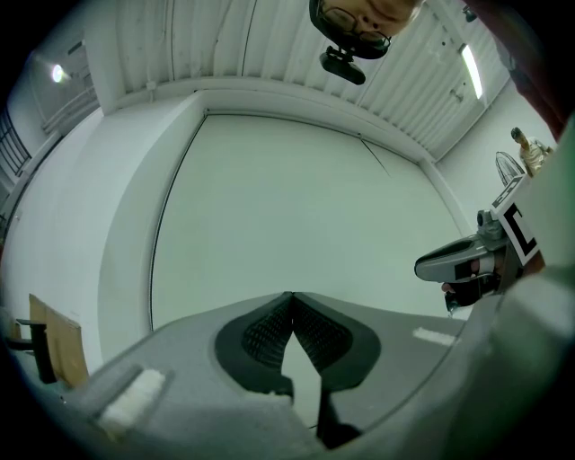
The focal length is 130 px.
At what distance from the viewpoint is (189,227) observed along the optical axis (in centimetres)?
47.4

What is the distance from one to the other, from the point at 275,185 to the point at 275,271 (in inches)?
16.63

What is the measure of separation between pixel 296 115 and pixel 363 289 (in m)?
1.567

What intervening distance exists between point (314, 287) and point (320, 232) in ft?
0.797

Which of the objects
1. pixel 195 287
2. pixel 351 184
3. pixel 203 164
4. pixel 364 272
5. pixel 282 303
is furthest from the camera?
pixel 351 184

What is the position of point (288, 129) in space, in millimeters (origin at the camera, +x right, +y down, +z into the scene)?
(4, -831, 1008)

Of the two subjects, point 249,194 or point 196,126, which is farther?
point 196,126

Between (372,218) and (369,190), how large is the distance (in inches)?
10.17

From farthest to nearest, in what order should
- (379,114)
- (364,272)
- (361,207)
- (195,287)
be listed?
1. (379,114)
2. (361,207)
3. (364,272)
4. (195,287)

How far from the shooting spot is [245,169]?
0.680 metres

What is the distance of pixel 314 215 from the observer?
64.4cm

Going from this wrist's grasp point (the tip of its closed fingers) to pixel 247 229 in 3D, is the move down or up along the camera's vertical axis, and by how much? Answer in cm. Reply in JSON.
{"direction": "up", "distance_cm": 4.5}

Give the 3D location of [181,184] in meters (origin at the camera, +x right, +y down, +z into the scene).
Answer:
(-0.528, -0.211, 0.549)

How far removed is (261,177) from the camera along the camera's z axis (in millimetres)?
677

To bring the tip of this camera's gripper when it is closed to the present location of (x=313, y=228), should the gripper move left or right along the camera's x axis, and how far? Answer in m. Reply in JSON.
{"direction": "right", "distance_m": 0.104}

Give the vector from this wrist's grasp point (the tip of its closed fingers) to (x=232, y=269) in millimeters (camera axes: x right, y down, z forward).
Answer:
(-207, 95, 340)

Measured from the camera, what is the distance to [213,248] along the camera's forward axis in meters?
0.465

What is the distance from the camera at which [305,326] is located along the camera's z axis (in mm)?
87

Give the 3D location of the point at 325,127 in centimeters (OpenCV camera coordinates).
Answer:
(40.0, -107.9, 123.4)

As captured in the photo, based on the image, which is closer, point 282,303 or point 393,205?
point 282,303

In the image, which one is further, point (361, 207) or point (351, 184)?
point (351, 184)

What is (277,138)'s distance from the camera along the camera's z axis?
2.933 ft

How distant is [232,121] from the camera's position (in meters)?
0.903

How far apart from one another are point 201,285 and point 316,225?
527mm

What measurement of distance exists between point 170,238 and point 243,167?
19.65 inches

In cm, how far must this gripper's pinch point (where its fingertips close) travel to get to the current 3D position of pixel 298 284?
40.4

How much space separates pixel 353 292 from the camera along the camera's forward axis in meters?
0.510
